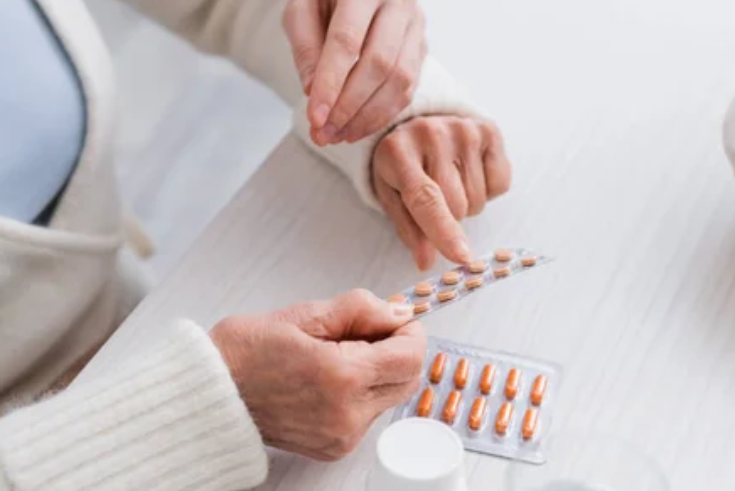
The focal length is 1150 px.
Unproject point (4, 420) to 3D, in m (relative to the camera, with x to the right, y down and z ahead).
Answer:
(-0.19, 0.09, 0.62)

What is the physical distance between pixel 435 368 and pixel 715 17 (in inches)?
17.1

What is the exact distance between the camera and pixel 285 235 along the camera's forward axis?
0.79 meters

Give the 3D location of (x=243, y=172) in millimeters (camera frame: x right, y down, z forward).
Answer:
(-169, -99, 1574)

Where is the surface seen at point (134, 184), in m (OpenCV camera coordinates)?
(-0.31, -0.08, 1.55)

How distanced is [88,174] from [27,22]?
116mm

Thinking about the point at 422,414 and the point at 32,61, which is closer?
the point at 422,414

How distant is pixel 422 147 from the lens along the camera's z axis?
31.8 inches

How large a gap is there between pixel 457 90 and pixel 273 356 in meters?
0.28

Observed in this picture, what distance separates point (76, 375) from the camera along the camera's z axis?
30.2 inches

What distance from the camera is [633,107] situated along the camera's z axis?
0.87 m

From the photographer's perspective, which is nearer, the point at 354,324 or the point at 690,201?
the point at 354,324

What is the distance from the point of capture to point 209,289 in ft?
2.47

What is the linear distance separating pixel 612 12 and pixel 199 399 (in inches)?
20.6

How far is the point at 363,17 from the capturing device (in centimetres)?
77

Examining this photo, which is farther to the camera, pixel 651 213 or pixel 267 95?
pixel 267 95

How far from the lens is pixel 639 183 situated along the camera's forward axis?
0.82 metres

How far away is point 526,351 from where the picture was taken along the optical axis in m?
0.71

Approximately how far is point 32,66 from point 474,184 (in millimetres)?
327

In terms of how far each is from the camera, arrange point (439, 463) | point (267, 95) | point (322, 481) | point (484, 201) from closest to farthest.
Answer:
point (439, 463) → point (322, 481) → point (484, 201) → point (267, 95)

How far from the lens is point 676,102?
875 millimetres

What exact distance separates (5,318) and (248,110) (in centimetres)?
89

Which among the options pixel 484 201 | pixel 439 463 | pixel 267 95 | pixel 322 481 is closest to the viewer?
pixel 439 463
